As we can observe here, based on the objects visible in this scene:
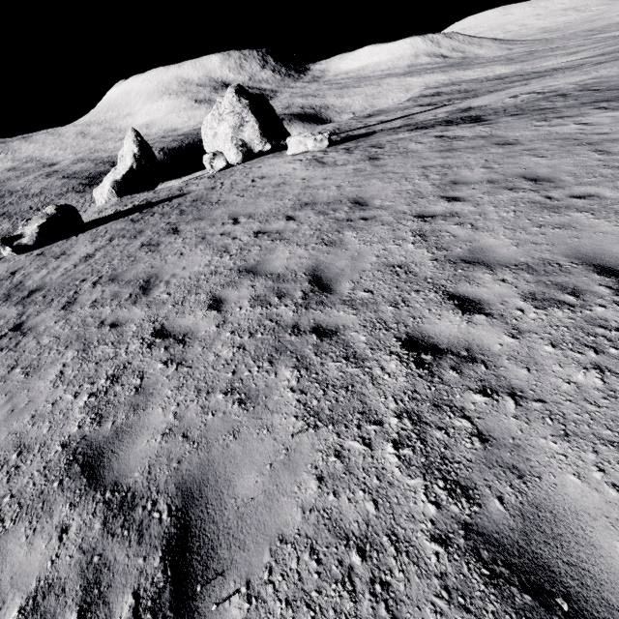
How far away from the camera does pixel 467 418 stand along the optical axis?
9.62 feet

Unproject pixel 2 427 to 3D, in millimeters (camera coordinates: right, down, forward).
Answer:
(-4120, 1590, 4152)

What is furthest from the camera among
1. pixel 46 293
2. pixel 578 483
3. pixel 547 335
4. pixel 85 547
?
pixel 46 293

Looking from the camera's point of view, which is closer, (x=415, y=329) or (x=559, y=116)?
(x=415, y=329)

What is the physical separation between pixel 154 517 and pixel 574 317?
4.91 meters

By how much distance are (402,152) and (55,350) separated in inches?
513

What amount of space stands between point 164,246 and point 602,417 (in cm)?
987

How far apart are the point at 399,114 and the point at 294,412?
1995 inches

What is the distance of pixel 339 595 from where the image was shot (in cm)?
212

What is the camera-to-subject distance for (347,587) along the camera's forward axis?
214cm

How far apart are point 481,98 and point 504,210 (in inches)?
1002

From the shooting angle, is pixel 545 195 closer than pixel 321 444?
No

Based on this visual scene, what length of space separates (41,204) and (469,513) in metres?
104

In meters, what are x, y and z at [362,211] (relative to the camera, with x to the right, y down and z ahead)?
(1.35, -2.52, 7.95)

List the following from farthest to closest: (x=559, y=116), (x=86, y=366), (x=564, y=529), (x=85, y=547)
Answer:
(x=559, y=116) > (x=86, y=366) > (x=85, y=547) > (x=564, y=529)

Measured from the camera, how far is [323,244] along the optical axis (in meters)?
6.77

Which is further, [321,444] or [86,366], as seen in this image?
[86,366]

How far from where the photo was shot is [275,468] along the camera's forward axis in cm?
293

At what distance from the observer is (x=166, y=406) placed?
384 centimetres

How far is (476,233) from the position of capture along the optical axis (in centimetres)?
569

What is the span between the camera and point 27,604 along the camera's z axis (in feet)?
8.00

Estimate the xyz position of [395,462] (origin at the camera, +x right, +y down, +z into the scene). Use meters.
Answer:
(0.76, 1.36, 2.75)

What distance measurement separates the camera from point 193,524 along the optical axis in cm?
267
